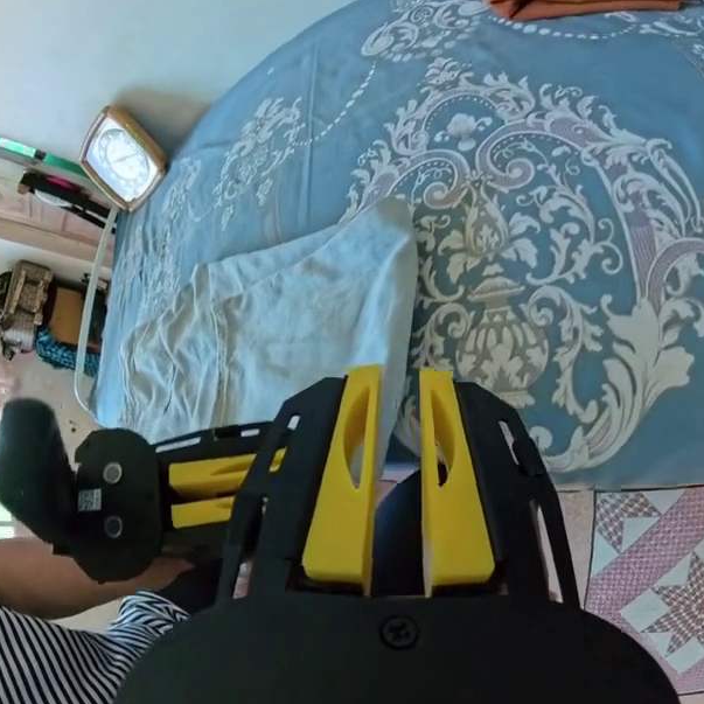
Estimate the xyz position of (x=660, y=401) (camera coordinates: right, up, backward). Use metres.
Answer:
(0.288, -0.040, -0.217)

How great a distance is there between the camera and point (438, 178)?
0.43 m

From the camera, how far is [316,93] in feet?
2.27

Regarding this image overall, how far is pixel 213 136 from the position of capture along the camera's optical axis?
1.06 m

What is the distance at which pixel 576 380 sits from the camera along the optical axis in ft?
0.90

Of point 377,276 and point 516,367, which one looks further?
point 377,276

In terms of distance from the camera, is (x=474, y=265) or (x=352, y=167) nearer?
(x=474, y=265)

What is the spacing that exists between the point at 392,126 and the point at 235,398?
549 mm

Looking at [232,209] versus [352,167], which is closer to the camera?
[352,167]

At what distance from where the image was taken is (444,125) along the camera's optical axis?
1.432 feet

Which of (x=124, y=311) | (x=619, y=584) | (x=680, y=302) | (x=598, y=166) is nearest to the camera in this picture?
(x=680, y=302)

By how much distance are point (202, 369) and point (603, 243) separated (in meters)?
0.73

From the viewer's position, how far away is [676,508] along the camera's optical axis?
1.972 feet

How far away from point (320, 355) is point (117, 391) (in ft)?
3.99

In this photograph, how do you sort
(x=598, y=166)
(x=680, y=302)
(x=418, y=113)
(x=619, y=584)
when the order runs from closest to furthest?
1. (x=680, y=302)
2. (x=598, y=166)
3. (x=418, y=113)
4. (x=619, y=584)

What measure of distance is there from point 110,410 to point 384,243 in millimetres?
1455

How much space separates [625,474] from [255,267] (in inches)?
25.89

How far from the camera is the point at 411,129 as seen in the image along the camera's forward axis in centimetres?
47.5

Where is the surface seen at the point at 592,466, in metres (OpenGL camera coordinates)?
(0.244, -0.115, -0.262)

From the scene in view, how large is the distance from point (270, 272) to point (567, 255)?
1.545ft

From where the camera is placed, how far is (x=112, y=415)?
1221 mm

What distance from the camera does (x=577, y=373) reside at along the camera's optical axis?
274mm

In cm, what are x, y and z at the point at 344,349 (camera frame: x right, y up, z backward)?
(-0.9, 0.3, -42.7)
